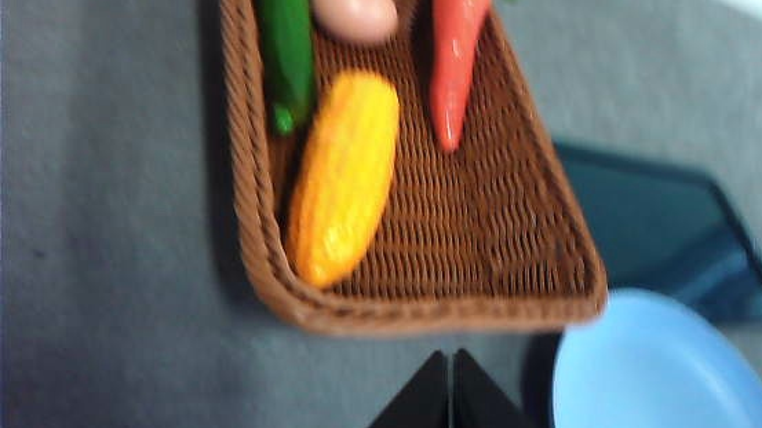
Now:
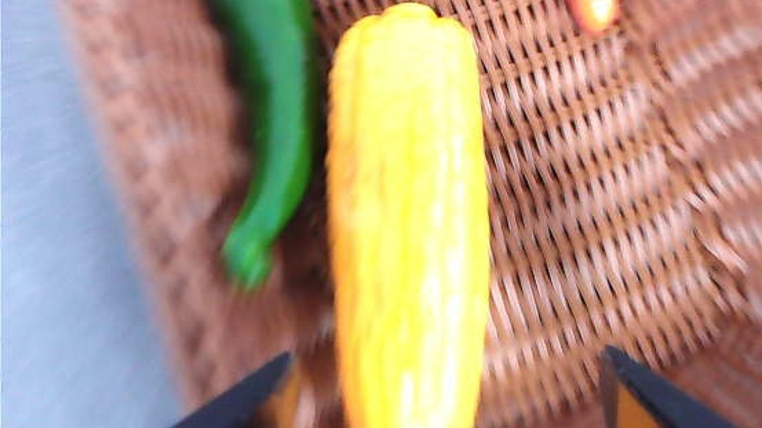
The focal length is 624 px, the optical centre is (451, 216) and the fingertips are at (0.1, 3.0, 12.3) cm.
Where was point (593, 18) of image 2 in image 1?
[447, 140]
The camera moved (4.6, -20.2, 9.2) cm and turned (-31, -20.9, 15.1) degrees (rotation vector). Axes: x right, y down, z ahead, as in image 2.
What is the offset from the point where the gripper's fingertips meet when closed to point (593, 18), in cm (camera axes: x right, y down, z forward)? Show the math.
In image 1: (447, 140)
Lens distortion: small
Without the rotation = (447, 140) rotated by (31, 20.9, -15.1) degrees = (636, -324)
Disparity in y = -324 - 18 = -342 px
Pixels from centre = -324 - 216 = -540 px
Depth = (focal length * move down - pixels from centre * move ahead) / disparity = (624 * (-20.2) - (-540) * 9.2) / (-342) = (-12604.8 - (-4968)) / (-342) = -7636.8 / (-342) = 22.3 cm
Right of the camera = (x - centre x) * depth / focal length = (593 - 451) * 22.3 / 624 = 5.1 cm
Down from the camera = (y - centre y) * depth / focal length = (18 - 216) * 22.3 / 624 = -7.1 cm
Offset = (right, down, depth) - fingertips = (5.1, -7.1, 22.3) - (0.1, 3.0, 12.3) = (5.0, -10.1, 10.0) cm
Would the fingertips close on that exact spot? no
